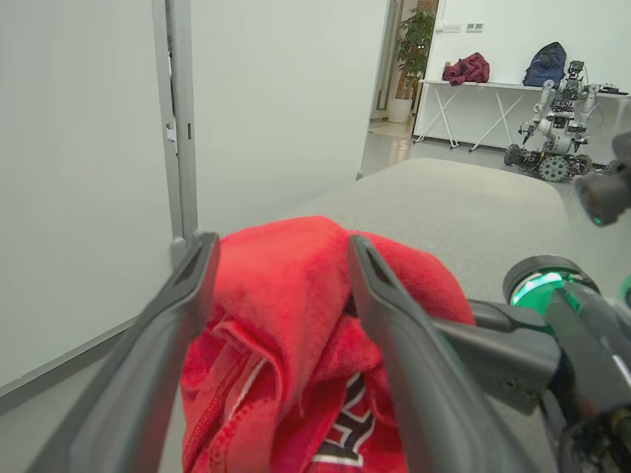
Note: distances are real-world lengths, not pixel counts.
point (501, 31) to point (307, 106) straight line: 3.42m
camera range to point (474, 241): 0.57m
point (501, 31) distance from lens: 3.32m
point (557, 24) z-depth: 3.05m
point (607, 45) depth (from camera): 2.89m
